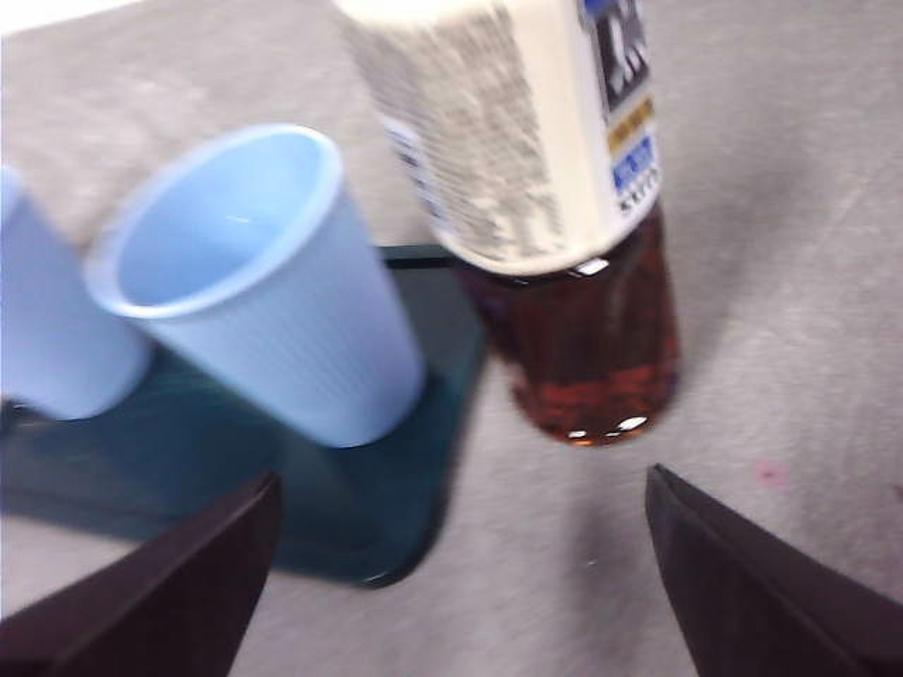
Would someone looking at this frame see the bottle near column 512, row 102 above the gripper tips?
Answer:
Yes.
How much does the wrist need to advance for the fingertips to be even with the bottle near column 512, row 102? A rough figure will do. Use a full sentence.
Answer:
Only counting the approach direction, the bottle near column 512, row 102 is forward of the fingertip plane by 0.02 metres.
